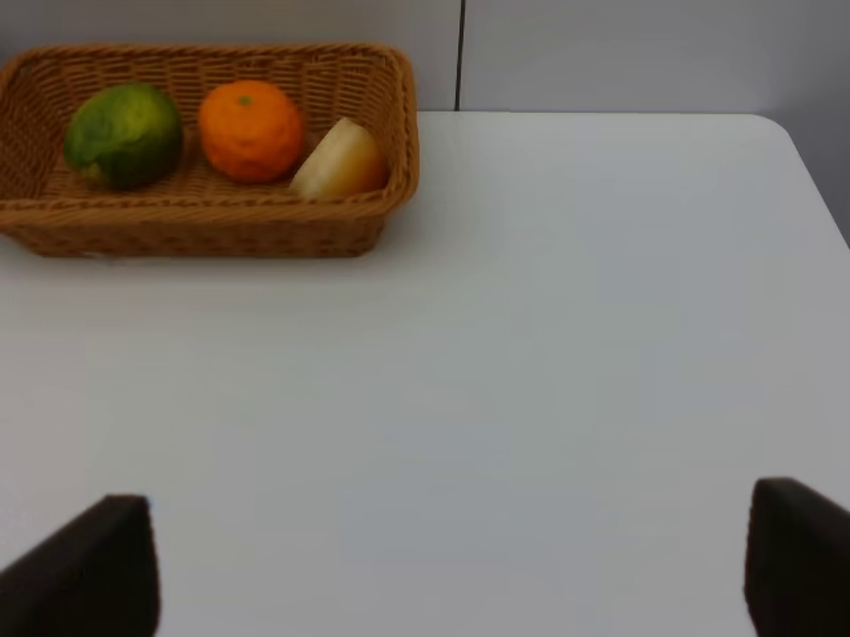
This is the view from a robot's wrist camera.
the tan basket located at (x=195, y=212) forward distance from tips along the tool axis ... 36.6 cm.
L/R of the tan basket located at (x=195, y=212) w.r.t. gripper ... Left.
